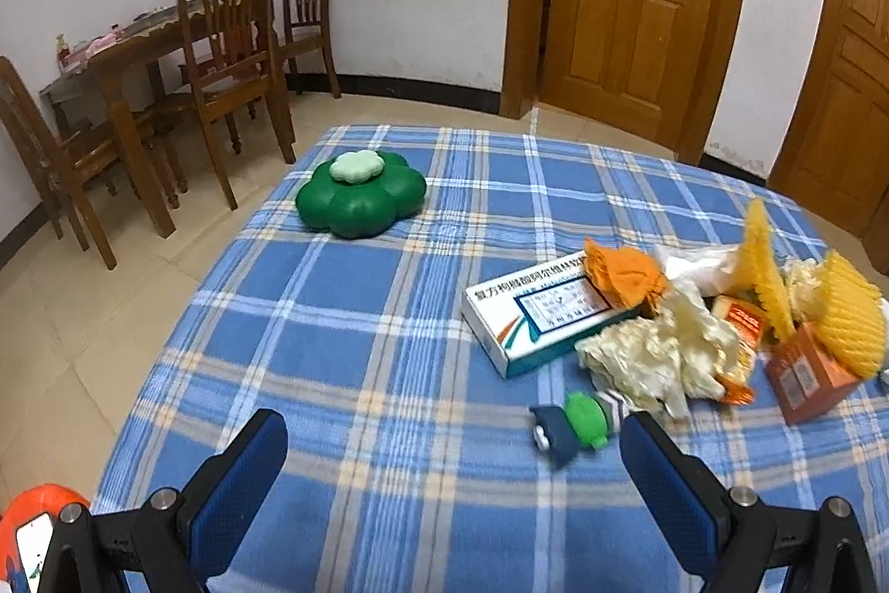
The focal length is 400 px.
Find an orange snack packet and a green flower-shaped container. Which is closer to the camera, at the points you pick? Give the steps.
Orange snack packet: pixel (742, 316), depth ≈ 19.6 cm
Green flower-shaped container: pixel (355, 211), depth ≈ 25.2 cm
Depths: 19.6 < 25.2
Closer: orange snack packet
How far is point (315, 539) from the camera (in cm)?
13.6
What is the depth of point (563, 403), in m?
0.184
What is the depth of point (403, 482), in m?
0.157
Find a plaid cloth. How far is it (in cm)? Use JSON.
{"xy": [416, 548], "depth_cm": 13.7}
